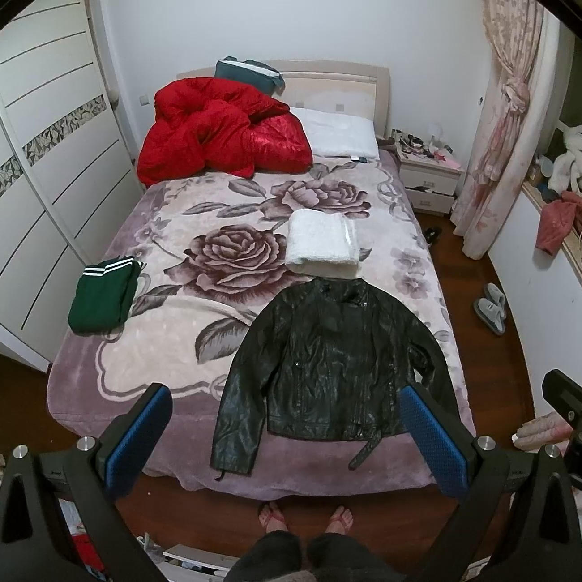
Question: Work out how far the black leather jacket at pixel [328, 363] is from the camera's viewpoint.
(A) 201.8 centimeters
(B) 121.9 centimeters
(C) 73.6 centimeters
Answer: C

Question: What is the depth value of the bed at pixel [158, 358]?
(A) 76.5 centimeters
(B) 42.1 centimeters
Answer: A

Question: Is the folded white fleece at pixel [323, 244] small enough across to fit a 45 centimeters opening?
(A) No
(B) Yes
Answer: B

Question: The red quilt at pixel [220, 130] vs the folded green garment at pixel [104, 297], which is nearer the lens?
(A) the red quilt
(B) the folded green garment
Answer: B

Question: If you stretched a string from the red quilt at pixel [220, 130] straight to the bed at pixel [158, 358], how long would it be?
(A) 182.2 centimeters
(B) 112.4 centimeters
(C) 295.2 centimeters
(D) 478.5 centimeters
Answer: B

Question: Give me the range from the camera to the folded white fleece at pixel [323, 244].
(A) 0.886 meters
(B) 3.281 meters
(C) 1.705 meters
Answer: A

